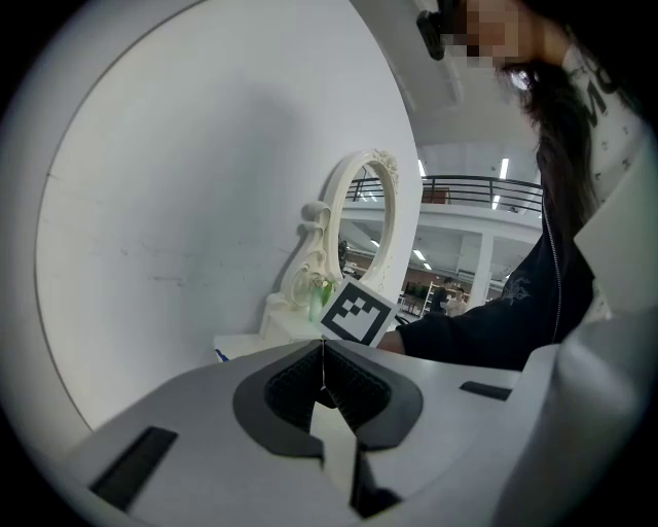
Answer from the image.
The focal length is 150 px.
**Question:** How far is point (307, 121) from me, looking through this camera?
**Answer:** 38.0 centimeters

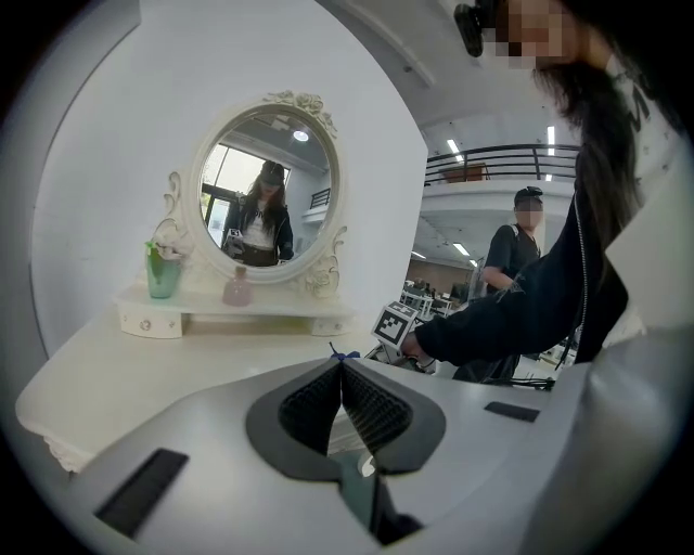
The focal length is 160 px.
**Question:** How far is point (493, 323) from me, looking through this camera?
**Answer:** 22.8 centimeters

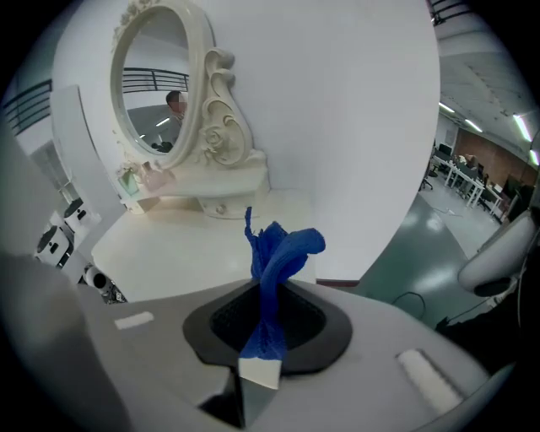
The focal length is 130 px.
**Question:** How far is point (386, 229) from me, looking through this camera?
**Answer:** 42.0 centimeters

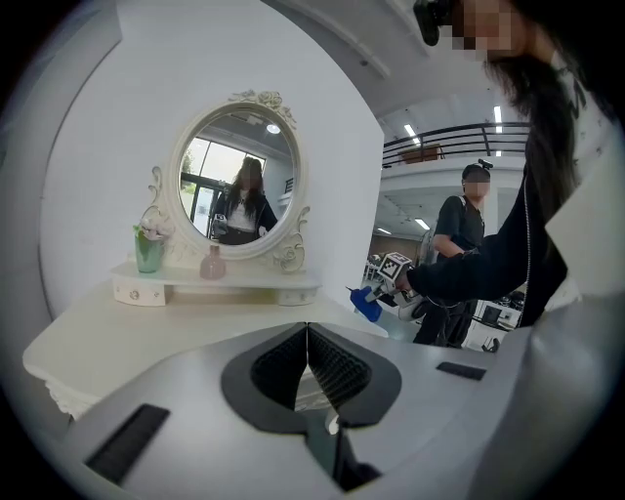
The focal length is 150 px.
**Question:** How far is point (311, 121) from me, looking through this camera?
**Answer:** 56.7 centimeters

